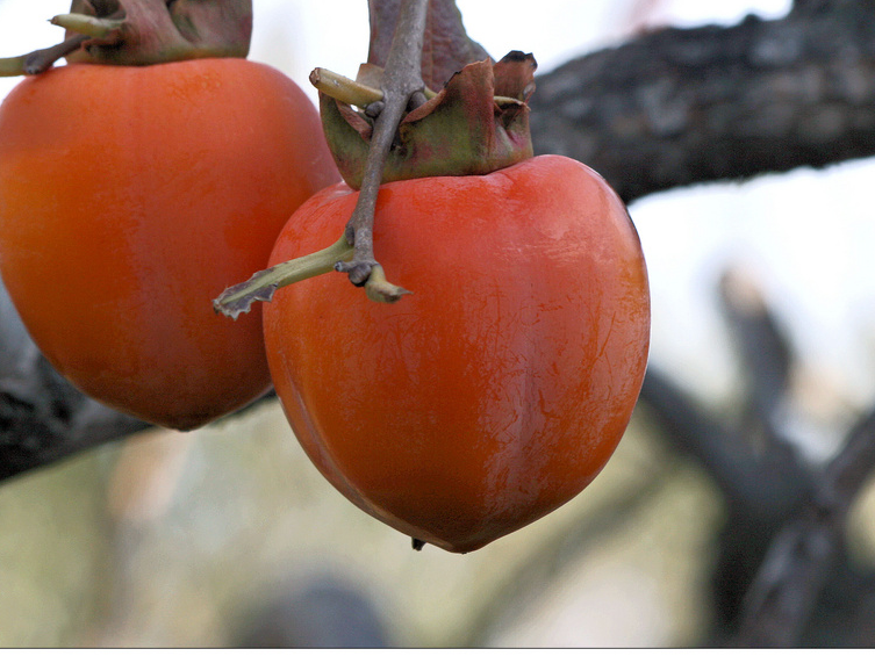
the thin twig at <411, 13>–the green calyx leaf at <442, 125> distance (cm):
2.2
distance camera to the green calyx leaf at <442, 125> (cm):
28.8
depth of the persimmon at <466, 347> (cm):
27.3
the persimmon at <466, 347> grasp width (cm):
7.0
